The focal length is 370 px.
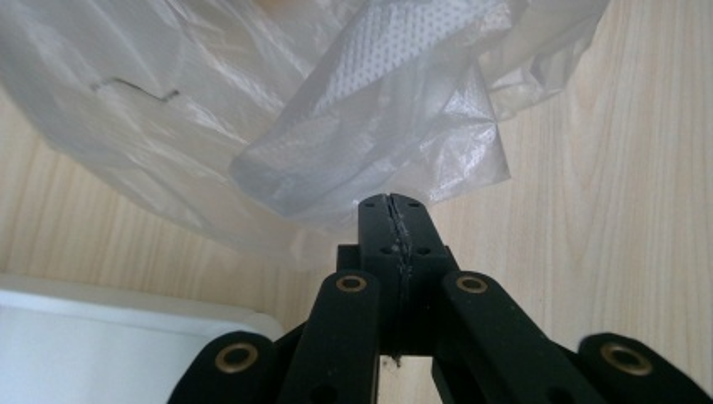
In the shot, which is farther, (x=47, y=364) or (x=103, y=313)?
(x=47, y=364)

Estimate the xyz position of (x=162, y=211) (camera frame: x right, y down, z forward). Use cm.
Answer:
(-10.5, 0.5, 19.6)

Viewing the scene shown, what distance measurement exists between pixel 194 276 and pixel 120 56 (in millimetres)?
130

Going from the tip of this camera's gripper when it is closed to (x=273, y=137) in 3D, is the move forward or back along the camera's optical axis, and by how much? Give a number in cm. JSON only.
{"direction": "forward", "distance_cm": 4.0}

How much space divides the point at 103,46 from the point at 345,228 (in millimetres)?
171

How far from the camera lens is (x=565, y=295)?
0.185m

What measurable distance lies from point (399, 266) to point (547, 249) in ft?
0.455

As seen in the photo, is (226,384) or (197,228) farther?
(197,228)

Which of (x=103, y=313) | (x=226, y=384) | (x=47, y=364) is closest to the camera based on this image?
(x=226, y=384)

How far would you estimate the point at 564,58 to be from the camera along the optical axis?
20.2cm

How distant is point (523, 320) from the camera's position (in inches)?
2.45

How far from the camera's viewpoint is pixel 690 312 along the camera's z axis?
0.601ft

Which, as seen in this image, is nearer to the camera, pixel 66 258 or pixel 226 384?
pixel 226 384

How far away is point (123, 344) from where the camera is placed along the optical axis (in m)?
0.187

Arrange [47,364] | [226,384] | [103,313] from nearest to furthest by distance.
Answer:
[226,384]
[103,313]
[47,364]

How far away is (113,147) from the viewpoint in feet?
0.654

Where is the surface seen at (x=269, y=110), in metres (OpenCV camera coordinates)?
(-0.048, -0.051, 0.201)

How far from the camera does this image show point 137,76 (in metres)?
0.202

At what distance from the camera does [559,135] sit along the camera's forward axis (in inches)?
7.74

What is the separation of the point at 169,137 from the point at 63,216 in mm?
72

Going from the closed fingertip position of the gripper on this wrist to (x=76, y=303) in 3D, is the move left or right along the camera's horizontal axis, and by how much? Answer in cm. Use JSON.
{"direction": "left", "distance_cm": 9.6}

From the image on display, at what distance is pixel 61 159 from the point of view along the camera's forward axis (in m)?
0.202

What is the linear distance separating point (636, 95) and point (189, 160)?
0.248 m

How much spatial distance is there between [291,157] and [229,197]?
61 millimetres

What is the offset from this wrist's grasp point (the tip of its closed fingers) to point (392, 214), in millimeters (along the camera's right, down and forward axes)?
(2, -4, 1)

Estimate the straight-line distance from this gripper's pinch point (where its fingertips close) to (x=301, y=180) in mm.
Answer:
60

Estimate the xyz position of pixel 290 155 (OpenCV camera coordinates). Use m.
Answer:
(-0.028, -0.020, 0.155)
